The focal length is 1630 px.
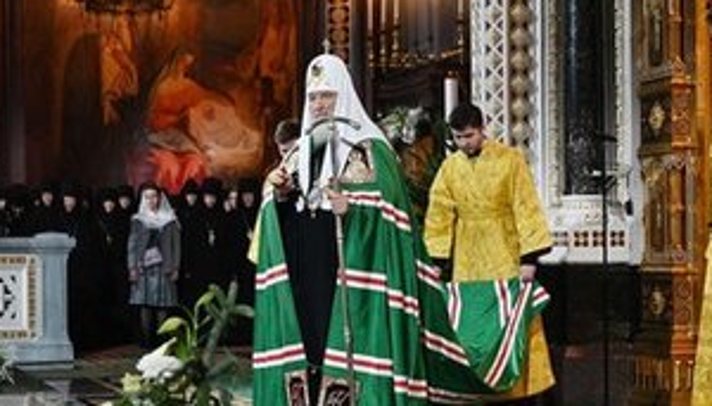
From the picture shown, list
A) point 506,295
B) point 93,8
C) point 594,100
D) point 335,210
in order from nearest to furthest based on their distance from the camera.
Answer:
point 335,210, point 506,295, point 594,100, point 93,8

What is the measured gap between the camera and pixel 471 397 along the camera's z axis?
349 inches

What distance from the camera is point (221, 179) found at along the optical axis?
22.4 meters

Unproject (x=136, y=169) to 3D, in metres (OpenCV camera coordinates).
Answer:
(-3.08, -0.47, 22.70)

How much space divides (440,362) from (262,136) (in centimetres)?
1404

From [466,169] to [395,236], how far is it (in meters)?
2.02

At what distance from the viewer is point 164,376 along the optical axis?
4302mm

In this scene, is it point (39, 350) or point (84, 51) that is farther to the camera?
point (84, 51)

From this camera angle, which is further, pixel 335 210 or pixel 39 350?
pixel 39 350

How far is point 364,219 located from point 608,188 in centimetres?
378

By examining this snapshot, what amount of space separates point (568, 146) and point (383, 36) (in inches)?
311

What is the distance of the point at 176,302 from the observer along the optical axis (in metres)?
18.3

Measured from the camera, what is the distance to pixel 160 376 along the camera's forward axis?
430 centimetres

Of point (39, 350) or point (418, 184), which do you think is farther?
point (39, 350)

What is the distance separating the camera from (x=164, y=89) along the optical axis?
22842 millimetres

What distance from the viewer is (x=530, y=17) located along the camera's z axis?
1278cm

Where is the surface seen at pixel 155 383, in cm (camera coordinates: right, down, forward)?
(-54, 48, 432)

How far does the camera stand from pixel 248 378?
13.0 meters

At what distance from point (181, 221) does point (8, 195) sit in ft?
6.90

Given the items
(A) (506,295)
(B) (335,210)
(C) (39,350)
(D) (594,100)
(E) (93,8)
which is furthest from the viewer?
(E) (93,8)

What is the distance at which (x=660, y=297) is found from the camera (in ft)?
37.3

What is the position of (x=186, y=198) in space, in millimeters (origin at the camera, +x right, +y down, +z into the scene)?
(-2104, -61, 20123)

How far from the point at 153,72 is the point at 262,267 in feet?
48.1
